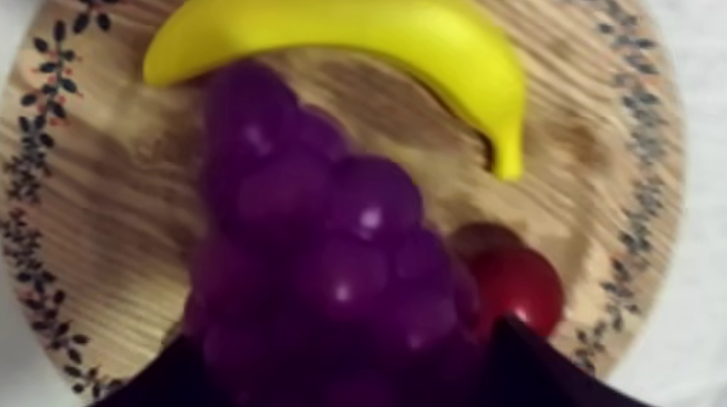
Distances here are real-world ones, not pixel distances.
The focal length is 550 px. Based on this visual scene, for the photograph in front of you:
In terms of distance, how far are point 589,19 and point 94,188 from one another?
22.6 cm

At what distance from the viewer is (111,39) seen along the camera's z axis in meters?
0.199

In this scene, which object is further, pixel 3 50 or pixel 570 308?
pixel 570 308

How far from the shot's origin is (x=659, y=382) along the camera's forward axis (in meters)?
0.294

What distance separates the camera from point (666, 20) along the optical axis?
0.228 meters

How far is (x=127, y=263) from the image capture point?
0.233 meters

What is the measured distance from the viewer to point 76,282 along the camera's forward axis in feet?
0.751

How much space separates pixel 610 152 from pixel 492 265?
0.081 meters

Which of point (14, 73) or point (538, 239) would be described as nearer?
point (14, 73)

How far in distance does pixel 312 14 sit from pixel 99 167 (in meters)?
0.115

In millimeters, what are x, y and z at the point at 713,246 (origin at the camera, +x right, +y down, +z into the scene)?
(201, 24, 270)

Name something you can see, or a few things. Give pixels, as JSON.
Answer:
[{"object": "grapes", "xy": [321, 291]}]

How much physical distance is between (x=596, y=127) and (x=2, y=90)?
270 mm

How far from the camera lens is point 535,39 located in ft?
0.714

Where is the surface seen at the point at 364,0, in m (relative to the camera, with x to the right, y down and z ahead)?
(0.001, -0.068, 0.176)

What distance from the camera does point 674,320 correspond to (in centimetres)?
28.1

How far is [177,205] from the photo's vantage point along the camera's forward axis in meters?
0.230

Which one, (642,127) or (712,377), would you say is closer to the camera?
(642,127)
